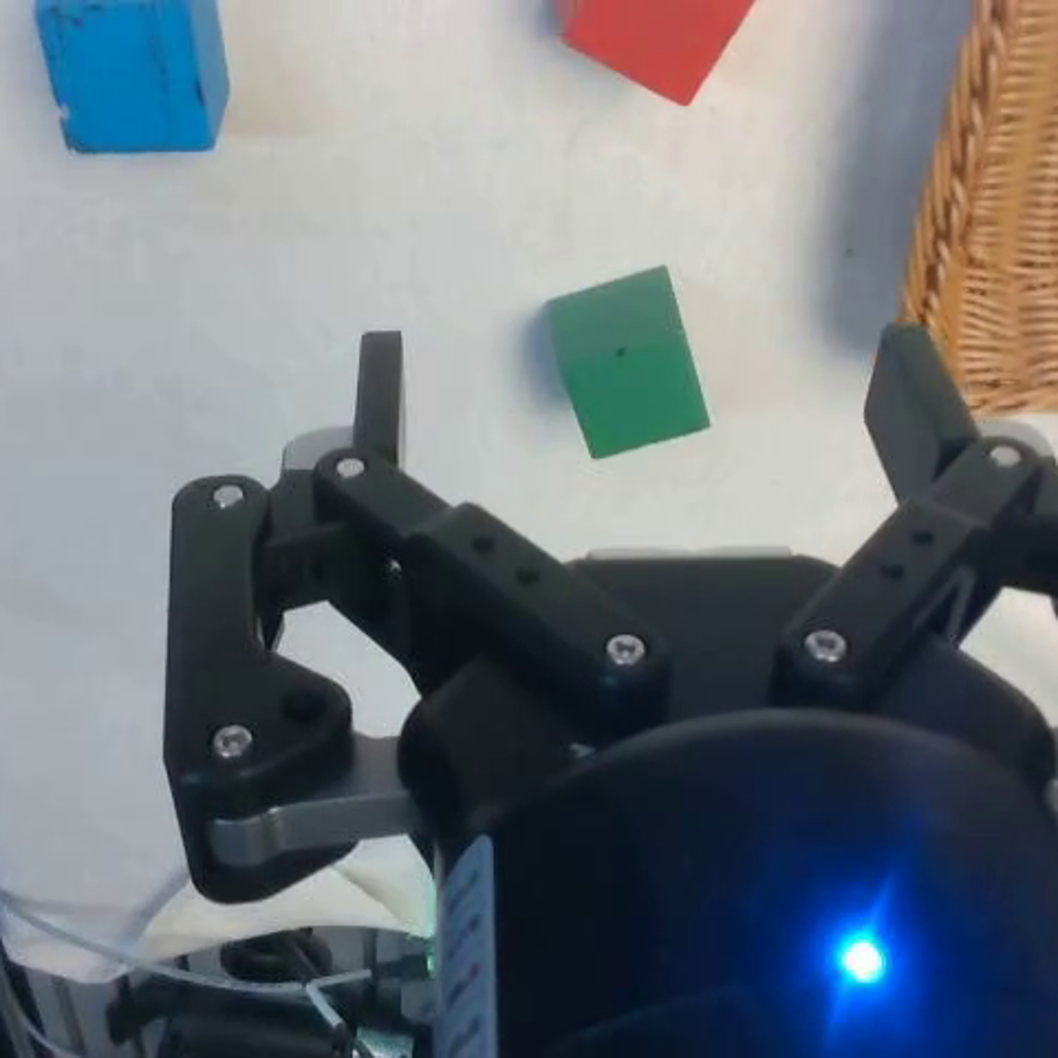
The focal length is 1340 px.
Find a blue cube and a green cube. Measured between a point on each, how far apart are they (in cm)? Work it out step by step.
Blue cube: pixel (135, 65), depth ≈ 43.5 cm
Green cube: pixel (616, 331), depth ≈ 51.9 cm
Difference across the image ≈ 17.9 cm
Depth difference = 51.9 − 43.5 = 8.4 cm
Total distance = √(difference across the image² + depth difference²) = √(17.9² + 8.4²) = 19.8 cm
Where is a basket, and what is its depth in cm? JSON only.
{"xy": [1041, 263], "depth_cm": 52.8}
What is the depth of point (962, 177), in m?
0.45
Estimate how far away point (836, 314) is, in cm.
55.9
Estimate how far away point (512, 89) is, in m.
0.49
